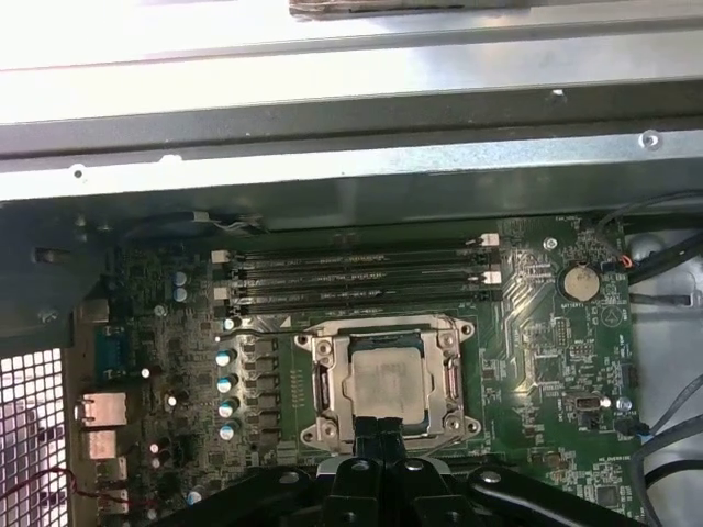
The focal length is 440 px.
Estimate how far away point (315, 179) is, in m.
0.11
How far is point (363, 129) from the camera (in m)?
0.10
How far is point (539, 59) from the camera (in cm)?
27.9
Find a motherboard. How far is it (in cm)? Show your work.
Pixel: (481, 332)
Endpoints: (98, 382), (634, 366)
Size in pixels = sqrt((634 - 98)^2 + (382 - 366)^2) = 536 px
Real size: about 30.0 cm
Depth = focal length * real size / size in pixels = 440 * 30.0 / 536 = 24.6 cm
